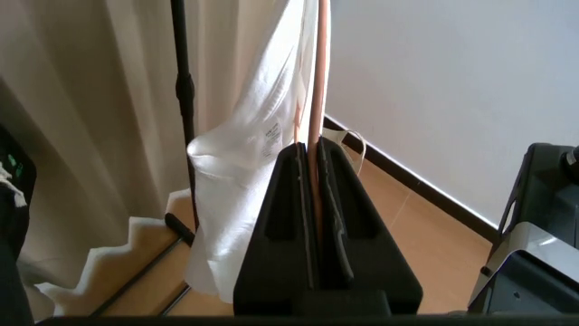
1. Camera-to-point 554,231 range?
Around 38 cm.
2. Please report the distance between the lens and point 204,107.
It's roughly 103 cm from the lens.
3. Nearer to camera: point 452,192, or point 87,190?
Point 87,190 is closest.
4. Compute the depth of point 459,271 in camera coordinates.
Close to 134 cm.
5. Report the depth value at point 457,176.
It's about 142 cm away.
6. Could you work out the distance between point 459,271 and point 452,192?
They're about 38 cm apart.
